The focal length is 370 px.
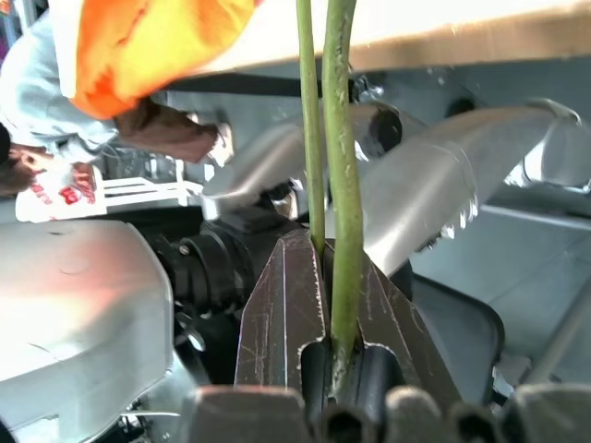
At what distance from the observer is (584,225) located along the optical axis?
28.86 inches

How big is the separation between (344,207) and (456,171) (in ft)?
0.963

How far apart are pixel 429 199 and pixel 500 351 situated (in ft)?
1.222

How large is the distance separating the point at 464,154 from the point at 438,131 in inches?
1.71

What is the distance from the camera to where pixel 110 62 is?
367 millimetres

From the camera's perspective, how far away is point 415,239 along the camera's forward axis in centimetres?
30.1

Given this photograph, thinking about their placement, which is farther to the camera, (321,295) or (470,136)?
(470,136)

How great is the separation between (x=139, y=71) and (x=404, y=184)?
25.9cm

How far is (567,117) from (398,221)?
0.295 m

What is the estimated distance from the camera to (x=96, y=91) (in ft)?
1.335

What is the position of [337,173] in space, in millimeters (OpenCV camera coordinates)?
(8, -8, 62)

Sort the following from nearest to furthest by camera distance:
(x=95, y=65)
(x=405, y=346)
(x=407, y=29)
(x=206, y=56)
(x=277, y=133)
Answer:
(x=405, y=346) < (x=407, y=29) < (x=206, y=56) < (x=95, y=65) < (x=277, y=133)

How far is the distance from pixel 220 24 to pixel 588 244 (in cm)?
85.1

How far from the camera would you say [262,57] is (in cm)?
25.0

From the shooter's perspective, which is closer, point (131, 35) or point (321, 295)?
point (321, 295)

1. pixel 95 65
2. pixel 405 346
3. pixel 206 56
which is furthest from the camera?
pixel 95 65

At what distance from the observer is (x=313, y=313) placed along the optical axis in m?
0.063

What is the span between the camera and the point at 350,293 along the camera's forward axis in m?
0.063

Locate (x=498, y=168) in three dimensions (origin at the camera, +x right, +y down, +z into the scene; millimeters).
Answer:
(201, -51, 351)

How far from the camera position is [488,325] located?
1.790ft

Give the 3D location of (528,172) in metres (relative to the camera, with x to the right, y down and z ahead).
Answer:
(0.294, -0.060, 0.446)

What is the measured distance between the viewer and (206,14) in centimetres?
25.2
